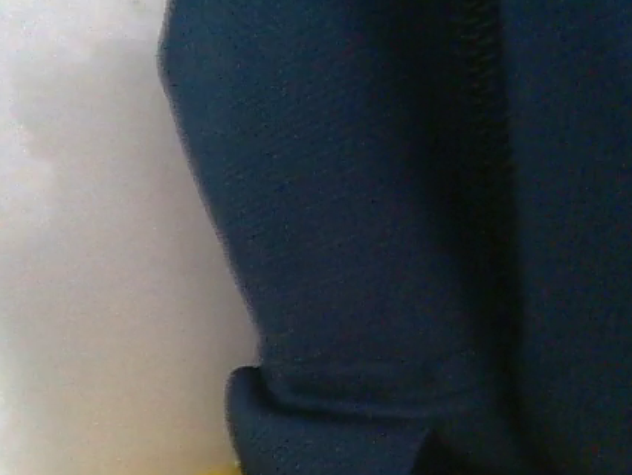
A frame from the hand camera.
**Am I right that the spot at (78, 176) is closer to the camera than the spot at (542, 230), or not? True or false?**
false

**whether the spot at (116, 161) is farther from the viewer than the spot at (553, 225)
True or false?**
true

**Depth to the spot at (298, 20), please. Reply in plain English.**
63 mm, roughly.

